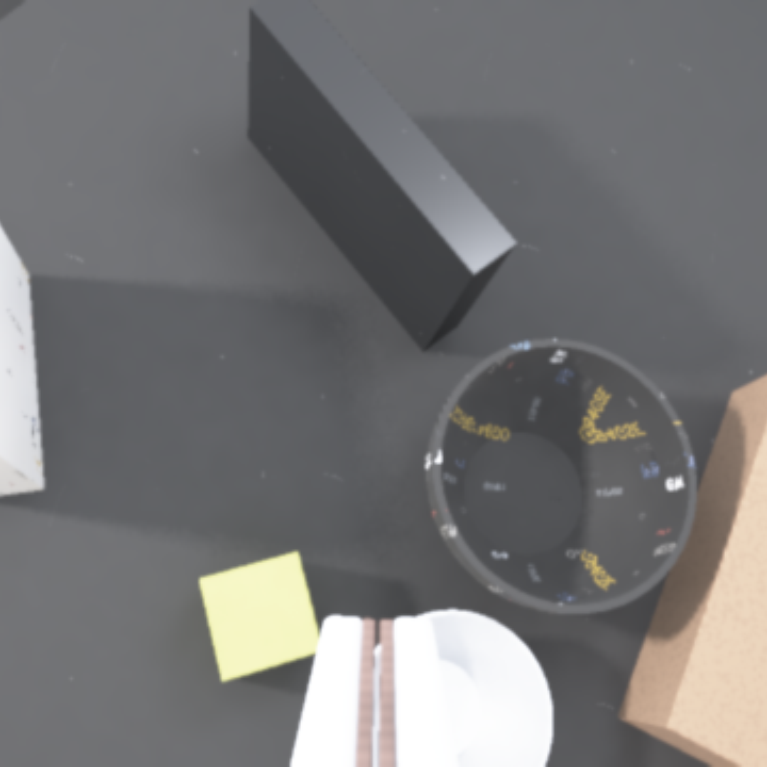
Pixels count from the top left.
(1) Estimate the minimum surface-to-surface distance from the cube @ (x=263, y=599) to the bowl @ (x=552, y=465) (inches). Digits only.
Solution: 3.1
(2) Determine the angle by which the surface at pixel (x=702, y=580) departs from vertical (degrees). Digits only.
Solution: 0
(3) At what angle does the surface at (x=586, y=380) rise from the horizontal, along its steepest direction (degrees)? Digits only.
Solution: 75
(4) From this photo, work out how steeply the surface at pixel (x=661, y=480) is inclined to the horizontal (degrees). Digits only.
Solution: 77
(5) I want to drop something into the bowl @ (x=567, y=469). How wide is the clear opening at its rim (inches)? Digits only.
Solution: 5.8
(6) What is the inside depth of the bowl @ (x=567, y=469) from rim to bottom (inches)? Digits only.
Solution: 3.1
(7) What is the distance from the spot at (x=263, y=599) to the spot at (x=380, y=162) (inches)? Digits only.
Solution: 9.6
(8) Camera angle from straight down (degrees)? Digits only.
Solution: 19
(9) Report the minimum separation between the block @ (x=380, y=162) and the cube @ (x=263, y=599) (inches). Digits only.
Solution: 6.4
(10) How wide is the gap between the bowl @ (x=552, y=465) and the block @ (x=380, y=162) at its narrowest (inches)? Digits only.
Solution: 1.4
